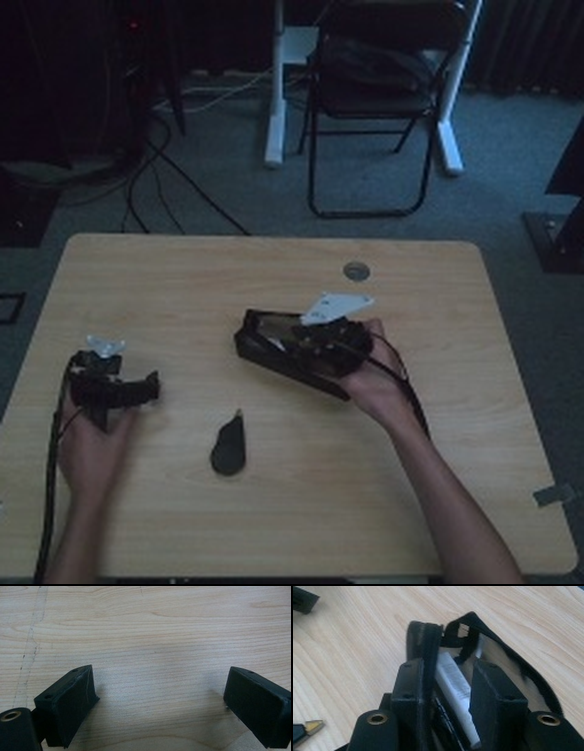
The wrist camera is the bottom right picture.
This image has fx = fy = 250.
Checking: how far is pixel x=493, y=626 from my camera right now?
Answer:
29.7 cm
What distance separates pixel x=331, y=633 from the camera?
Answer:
26.1 cm
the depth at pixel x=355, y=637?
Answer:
26.1 cm
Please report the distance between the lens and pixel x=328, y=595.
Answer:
29.4 cm
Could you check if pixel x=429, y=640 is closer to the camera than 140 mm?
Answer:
no
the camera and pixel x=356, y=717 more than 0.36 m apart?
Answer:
no
